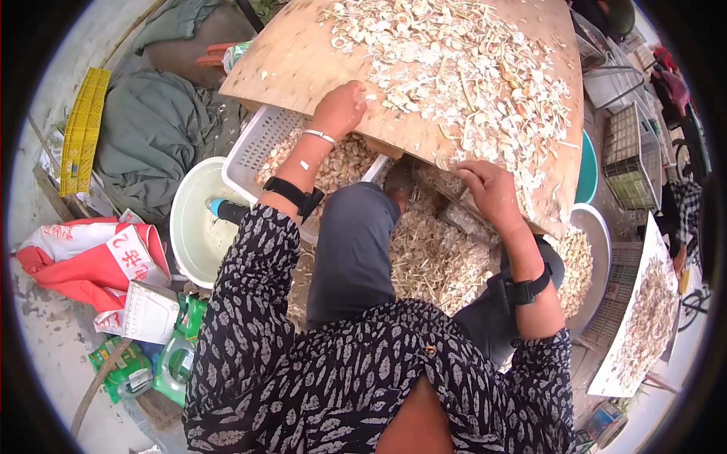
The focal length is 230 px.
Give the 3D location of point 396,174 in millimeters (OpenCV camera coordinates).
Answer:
(114, -201, 793)

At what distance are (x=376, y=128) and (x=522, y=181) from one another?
29.8cm

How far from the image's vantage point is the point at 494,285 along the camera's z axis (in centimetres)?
33.0

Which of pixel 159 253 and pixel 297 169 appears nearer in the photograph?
pixel 297 169

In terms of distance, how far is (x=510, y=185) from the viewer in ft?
0.90

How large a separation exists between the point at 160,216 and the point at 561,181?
53.60 inches

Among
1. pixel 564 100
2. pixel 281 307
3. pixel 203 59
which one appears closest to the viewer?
pixel 281 307

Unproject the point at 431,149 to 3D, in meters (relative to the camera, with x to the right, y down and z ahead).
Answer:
(0.119, -0.146, 0.382)

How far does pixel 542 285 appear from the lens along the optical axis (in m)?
0.26

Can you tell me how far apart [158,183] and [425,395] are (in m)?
1.07

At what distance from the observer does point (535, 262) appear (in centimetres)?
26.4

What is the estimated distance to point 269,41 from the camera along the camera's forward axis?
0.41 metres

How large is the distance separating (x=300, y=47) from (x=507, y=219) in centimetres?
56.1

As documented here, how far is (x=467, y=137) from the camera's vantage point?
374 mm

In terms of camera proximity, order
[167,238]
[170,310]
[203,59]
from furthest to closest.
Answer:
[167,238], [170,310], [203,59]

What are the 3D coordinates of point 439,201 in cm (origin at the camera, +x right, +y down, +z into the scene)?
(25.4, -10.1, 75.3)

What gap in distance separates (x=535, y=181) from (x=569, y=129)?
0.675 feet

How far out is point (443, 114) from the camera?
0.38 meters

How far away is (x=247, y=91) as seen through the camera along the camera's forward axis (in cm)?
41.5

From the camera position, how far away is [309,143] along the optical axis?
0.30 meters

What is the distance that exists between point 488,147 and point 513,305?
0.927 ft

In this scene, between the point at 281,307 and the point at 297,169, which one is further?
the point at 297,169

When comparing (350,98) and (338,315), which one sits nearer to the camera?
(350,98)
